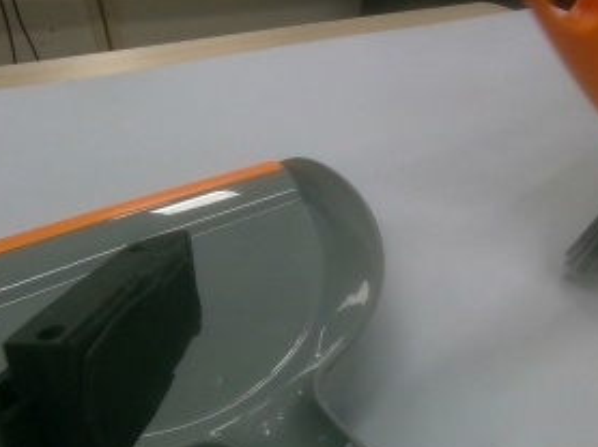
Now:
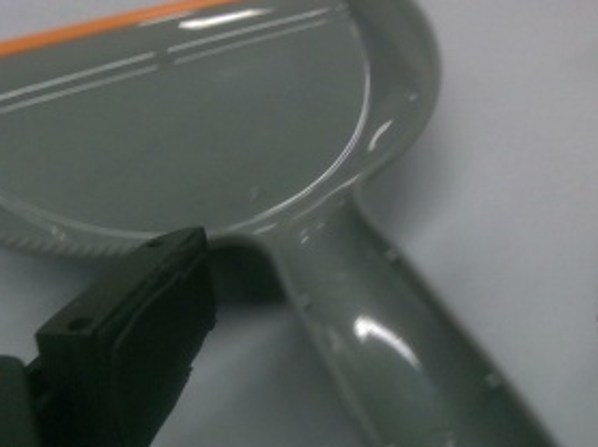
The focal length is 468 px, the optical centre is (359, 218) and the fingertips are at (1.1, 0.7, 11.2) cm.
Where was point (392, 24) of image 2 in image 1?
[340, 206]
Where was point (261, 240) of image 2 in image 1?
[226, 438]
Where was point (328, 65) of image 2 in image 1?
[287, 246]
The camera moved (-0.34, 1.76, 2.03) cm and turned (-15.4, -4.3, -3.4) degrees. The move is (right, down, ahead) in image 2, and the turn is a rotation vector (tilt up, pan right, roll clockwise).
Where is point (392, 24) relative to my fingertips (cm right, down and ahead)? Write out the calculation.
In image 1: (340, 206)
Lens distortion: small
Corrected for the turn = (340, 206) rotated by (15.4, 4.3, 3.4) degrees = (380, 76)
Shift in y = 76 − 24 = 52 px
Pixels from centre = 76 − 218 = -142 px
Depth = (focal length × move down − pixels from centre × move ahead) ÷ shift = (468 × 1.76 − (-142) × 2.03) ÷ 52 = (823.68 − (-288.26)) ÷ 52 = 1111.94 ÷ 52 = 21.4 cm
Right of the camera = (x − centre x) × depth ÷ focal length = (392 − 359) × 21.4 ÷ 468 = 1.5 cm
Down from the camera = (y − centre y) × depth ÷ focal length = (24 − 218) × 21.4 ÷ 468 = -8.9 cm
Offset = (right, down, depth) − fingertips = (1.5, -8.9, 21.4) − (1.1, 0.7, 11.2) = (0.4, -9.6, 10.2) cm
Between the fingers? no
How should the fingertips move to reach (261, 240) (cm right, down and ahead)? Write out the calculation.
In image 1: (226, 438)
Lens distortion: small
Corrected for the turn = (226, 438) rotated by (15.4, 4.3, 3.4) degrees = (264, 290)
Shift in y = 290 − 240 = 50 px
Pixels from centre = 290 − 218 = 72 px
Depth = (focal length × move down − pixels from centre × move ahead) ÷ shift = (468 × 1.76 − 72 × 2.03) ÷ 50 = (823.68 − 146.16) ÷ 50 = 677.52 ÷ 50 = 13.6 cm
Right of the camera = (x − centre x) × depth ÷ focal length = (261 − 359) × 13.6 ÷ 468 = -2.8 cm
Down from the camera = (y − centre y) × depth ÷ focal length = (240 − 218) × 13.6 ÷ 468 = 0.6 cm
Offset = (right, down, depth) − fingertips = (-2.8, 0.6, 13.6) − (1.1, 0.7, 11.2) = (-3.9, -0.1, 2.4) cm
Between the fingers? no
